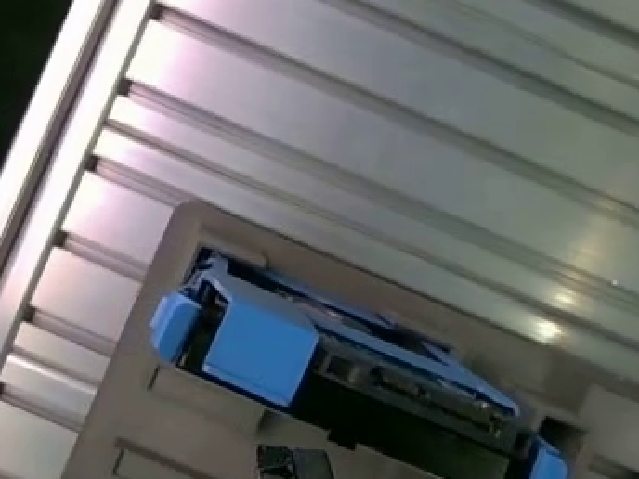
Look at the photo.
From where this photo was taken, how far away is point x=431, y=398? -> Roughly 21.1 centimetres.
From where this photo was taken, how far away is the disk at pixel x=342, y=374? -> Roughly 20.8 centimetres.
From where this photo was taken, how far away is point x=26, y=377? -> Roughly 34.7 centimetres.
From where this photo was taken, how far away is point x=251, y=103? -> Roughly 35.0 centimetres.
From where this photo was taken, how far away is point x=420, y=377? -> Roughly 21.9 centimetres.
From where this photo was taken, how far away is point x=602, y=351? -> Roughly 37.7 centimetres.
